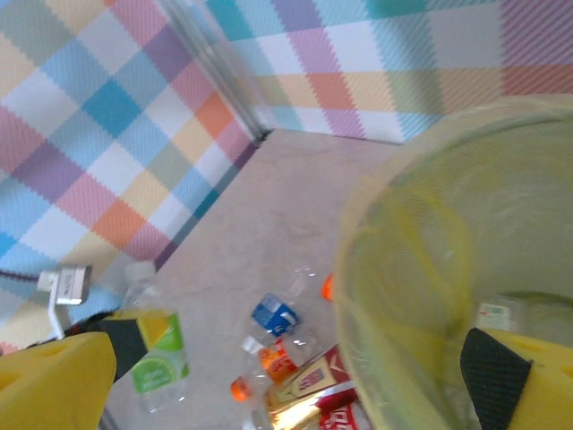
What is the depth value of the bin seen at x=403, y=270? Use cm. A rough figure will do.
Approx. 31 centimetres
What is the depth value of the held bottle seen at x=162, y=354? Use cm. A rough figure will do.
Approx. 37 centimetres
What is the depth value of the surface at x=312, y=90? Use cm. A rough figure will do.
Approx. 72 centimetres
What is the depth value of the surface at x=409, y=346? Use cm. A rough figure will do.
Approx. 34 centimetres
